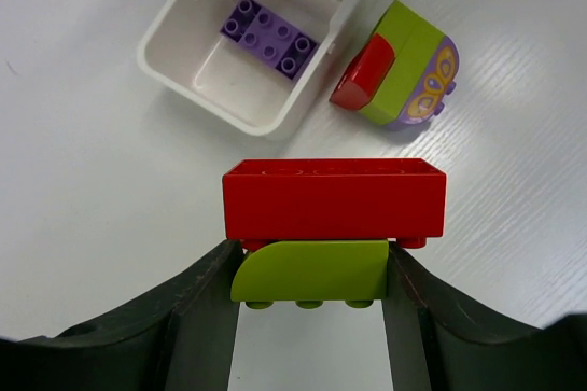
Prompt: With equal real widths, which would appear wider in the image: the green brick seen at column 404, row 74 or the glossy red rectangular brick seen at column 339, row 198?
Response: The glossy red rectangular brick

Prompt: Cutting a taut straight cable from the camera to each object, which object, the glossy red rectangular brick seen at column 339, row 198 or the green brick seen at column 404, row 74, gets the shorter cable?
Response: The glossy red rectangular brick

